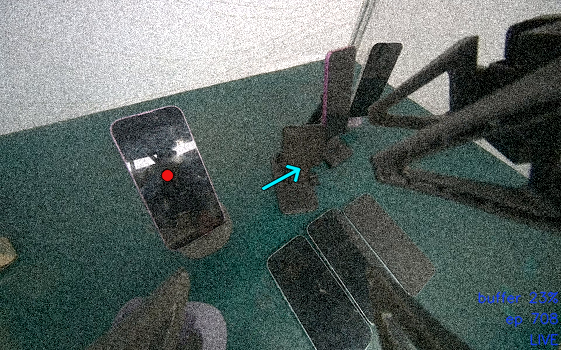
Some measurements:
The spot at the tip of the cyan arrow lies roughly two hundred thirty-one millimetres from the fingertips.
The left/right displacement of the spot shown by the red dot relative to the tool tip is one hundred twenty millimetres left.
